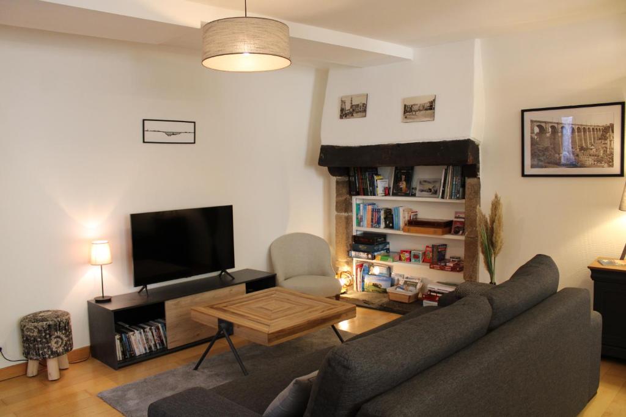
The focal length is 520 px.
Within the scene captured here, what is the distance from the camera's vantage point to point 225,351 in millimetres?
4207

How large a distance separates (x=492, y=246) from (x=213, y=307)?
8.00 ft

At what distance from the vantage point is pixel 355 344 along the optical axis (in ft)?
5.72

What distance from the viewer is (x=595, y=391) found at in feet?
10.7

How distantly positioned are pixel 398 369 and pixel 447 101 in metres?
3.46

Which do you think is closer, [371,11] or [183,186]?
[371,11]

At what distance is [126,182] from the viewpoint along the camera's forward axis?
427 cm

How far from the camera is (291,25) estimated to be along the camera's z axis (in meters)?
3.93

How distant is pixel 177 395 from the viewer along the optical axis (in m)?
2.08

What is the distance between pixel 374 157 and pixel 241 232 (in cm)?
152

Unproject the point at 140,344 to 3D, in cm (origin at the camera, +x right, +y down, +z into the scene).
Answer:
(-134, 105, 402)

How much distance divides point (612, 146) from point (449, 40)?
1.62 metres

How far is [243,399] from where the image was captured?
2.30m

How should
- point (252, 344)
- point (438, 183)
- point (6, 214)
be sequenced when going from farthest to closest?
point (438, 183) → point (252, 344) → point (6, 214)

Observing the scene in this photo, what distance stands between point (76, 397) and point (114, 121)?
208 cm

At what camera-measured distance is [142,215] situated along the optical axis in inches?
165

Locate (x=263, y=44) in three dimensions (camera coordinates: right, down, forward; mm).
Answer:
(-244, -806, 2539)

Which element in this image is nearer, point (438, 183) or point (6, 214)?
point (6, 214)

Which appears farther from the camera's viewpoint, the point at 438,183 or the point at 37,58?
the point at 438,183

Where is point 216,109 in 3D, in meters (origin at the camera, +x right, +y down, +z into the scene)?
(-0.91, -0.93, 4.84)

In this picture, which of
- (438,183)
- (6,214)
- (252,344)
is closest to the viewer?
(6,214)

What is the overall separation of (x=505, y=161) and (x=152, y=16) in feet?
10.4

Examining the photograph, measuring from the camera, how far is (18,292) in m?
3.74
